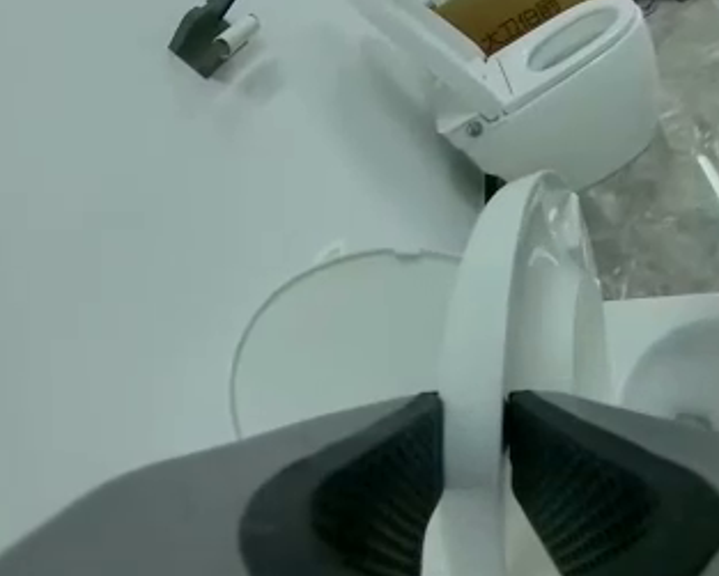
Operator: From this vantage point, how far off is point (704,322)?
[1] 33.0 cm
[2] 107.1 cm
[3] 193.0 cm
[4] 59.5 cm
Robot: 1
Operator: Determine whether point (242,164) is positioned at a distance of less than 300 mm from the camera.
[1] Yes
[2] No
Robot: 2
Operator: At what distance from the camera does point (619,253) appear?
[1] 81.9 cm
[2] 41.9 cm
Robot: 1
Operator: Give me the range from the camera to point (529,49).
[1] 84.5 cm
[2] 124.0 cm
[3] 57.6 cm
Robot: 1
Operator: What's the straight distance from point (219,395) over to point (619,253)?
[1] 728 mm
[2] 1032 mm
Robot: 2
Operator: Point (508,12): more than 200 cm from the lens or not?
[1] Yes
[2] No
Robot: 2
